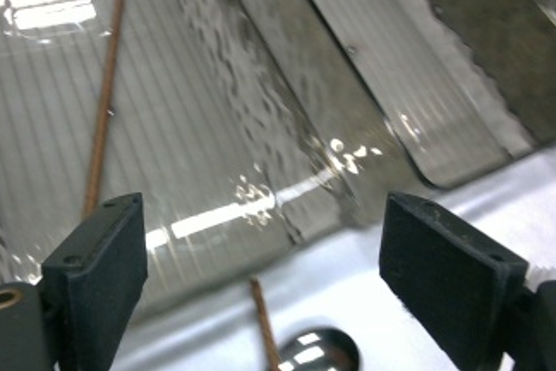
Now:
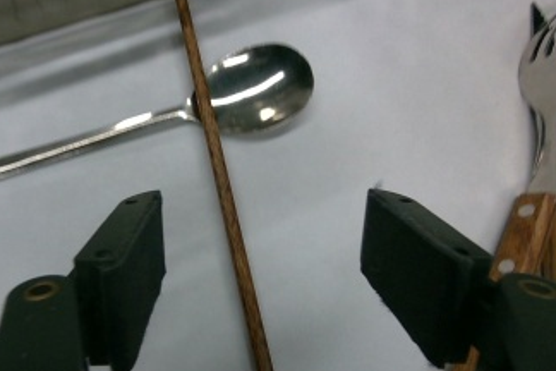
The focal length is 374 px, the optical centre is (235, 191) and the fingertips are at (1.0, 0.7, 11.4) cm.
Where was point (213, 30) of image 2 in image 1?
[280, 303]
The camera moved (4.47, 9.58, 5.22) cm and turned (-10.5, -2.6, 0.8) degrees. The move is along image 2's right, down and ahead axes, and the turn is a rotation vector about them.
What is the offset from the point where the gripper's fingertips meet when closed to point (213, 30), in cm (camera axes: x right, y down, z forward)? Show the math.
In image 1: (280, 303)
Lens distortion: small
With the camera's turn undone = (280, 303) rotated by (10.5, 2.6, -0.8) degrees = (296, 231)
Shift in y = 231 - 30 = 201 px
Pixels from centre = 231 - 191 = 40 px
Depth = (focal length * move down - pixels from centre * move ahead) / shift = (374 * 9.58 - 40 * 5.22) / 201 = (3582.92 - 208.8) / 201 = 3374.12 / 201 = 16.8 cm
Right of the camera = (x - centre x) * depth / focal length = (213 - 235) * 16.8 / 374 = -1.0 cm
Down from the camera = (y - centre y) * depth / focal length = (30 - 191) * 16.8 / 374 = -7.2 cm
From the fingertips = (right, down, depth) - fingertips = (-1.0, -7.2, 16.8) - (1.0, 0.7, 11.4) = (-2.0, -7.9, 5.4) cm
Between the fingers? no
